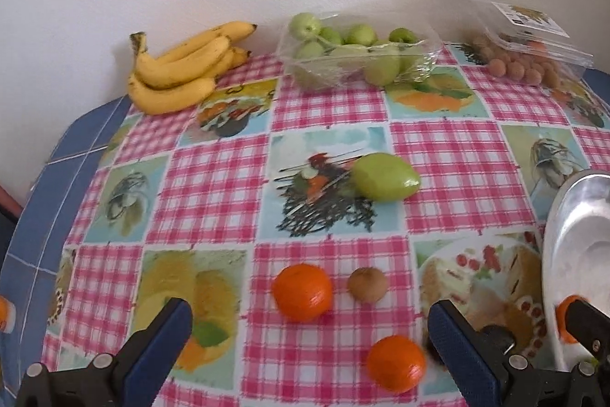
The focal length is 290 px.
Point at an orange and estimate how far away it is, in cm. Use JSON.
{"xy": [301, 288], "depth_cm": 17.7}
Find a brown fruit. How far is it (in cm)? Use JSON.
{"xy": [368, 282], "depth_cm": 17.9}
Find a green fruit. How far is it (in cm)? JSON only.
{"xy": [383, 177], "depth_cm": 20.6}
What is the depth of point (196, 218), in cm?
26.1
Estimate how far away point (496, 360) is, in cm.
6.3
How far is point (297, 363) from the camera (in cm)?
18.1
